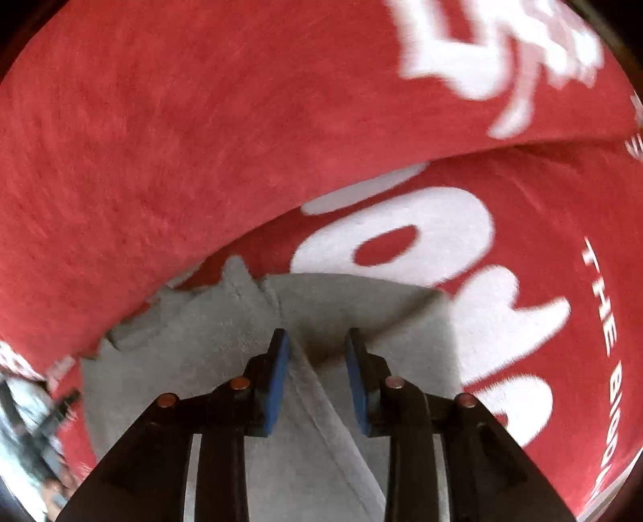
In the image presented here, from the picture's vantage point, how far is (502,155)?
13.4 cm

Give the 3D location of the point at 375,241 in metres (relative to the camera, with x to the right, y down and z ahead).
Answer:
(0.037, -0.020, 0.152)

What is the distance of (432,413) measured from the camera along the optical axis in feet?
0.231

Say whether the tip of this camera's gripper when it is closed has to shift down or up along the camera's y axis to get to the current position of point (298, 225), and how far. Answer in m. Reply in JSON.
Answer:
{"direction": "up", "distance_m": 0.069}

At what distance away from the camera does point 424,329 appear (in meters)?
0.124

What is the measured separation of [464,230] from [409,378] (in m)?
0.097

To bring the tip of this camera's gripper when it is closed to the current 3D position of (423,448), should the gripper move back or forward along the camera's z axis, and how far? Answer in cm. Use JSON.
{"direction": "back", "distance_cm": 7.8}

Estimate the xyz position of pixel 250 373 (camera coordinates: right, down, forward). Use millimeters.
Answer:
(-27, 41, 92)

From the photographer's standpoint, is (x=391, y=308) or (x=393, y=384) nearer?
(x=393, y=384)

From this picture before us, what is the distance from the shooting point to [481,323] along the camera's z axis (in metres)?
0.121

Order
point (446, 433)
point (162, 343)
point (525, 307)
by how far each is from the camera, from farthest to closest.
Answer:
1. point (162, 343)
2. point (525, 307)
3. point (446, 433)

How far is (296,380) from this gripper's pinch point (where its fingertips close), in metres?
0.029

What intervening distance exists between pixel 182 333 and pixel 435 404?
0.183m

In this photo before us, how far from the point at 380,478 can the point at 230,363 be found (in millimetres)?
123

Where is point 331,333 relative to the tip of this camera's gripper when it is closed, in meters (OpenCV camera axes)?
(0.008, -0.001, 0.012)

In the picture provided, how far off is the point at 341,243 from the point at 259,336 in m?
0.080

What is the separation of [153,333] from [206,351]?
75 mm

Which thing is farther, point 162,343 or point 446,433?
point 162,343

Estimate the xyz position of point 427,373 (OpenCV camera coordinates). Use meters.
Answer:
(0.060, 0.054, 0.117)

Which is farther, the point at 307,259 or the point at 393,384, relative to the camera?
the point at 307,259

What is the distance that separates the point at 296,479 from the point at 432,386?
102 mm

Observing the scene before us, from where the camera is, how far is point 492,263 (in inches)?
5.03

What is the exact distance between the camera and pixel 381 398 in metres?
0.078

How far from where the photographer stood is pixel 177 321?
7.16 inches

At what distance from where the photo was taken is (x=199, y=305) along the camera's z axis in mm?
176

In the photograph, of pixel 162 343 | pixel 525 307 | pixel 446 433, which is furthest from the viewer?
pixel 162 343

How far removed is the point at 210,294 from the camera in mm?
175
